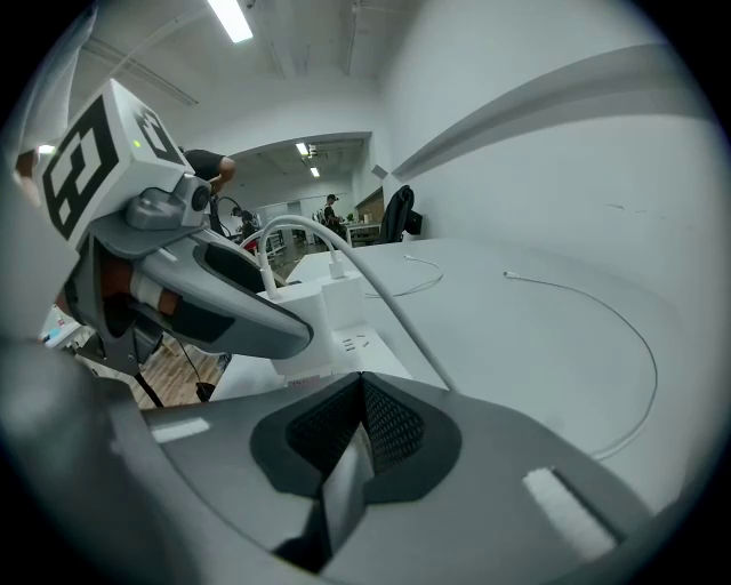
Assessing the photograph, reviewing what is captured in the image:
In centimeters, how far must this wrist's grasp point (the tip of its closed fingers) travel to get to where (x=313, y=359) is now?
4.3

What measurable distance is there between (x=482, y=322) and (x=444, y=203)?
1.565 metres

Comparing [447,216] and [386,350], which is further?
[447,216]

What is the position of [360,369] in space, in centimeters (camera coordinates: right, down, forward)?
(-0.5, 6.4, 12.7)

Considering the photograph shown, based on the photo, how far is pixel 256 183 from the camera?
430.3 cm

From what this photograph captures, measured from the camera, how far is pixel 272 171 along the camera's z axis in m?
4.276

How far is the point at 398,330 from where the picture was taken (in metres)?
0.216

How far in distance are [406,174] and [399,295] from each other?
2.397 m

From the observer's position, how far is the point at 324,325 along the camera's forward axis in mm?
128

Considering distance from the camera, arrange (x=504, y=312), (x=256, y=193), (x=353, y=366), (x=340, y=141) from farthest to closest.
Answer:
1. (x=256, y=193)
2. (x=340, y=141)
3. (x=504, y=312)
4. (x=353, y=366)

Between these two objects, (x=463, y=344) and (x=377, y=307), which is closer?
(x=463, y=344)

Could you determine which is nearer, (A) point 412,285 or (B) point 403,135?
(A) point 412,285

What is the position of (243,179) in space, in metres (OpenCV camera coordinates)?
(-3.859, -3.414, 4.156)

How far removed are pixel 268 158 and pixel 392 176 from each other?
4.133 metres

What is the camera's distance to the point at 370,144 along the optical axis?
85.31 inches

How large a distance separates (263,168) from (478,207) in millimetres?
5960

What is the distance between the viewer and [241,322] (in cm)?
8.6

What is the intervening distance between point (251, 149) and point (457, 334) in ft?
10.218

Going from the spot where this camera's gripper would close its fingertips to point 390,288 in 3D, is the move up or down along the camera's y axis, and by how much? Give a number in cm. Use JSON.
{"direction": "up", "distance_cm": 5.3}

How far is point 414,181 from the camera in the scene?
1.900m

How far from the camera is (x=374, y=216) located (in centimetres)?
450.7

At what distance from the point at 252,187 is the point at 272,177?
70.6cm

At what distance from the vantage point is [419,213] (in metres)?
1.940

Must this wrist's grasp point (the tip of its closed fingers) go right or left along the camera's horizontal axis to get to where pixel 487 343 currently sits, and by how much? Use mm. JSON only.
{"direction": "right", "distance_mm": 147}

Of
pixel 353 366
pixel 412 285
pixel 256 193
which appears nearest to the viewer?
pixel 353 366

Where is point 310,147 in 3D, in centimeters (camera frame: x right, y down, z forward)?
(-138.8, -344.3, 338.3)

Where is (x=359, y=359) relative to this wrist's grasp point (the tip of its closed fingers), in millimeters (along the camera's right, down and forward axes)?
(1, 6, 30)
